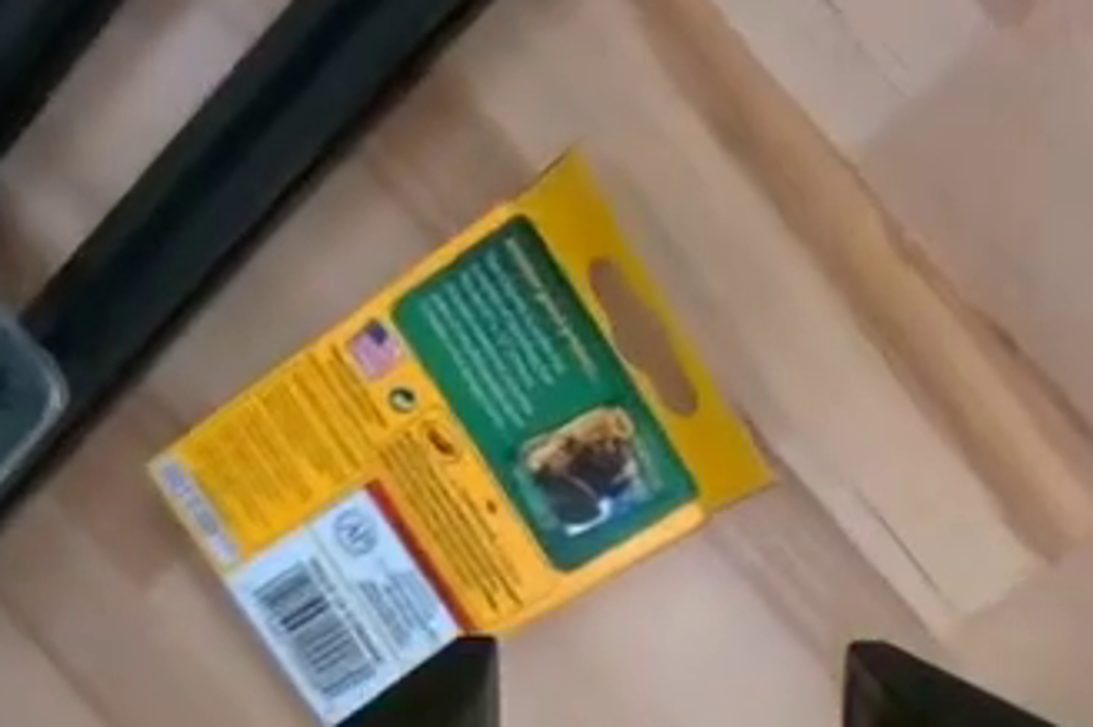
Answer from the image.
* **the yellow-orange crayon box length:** 0.113 m
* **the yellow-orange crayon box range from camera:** 0.222 m
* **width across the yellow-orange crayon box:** 0.073 m
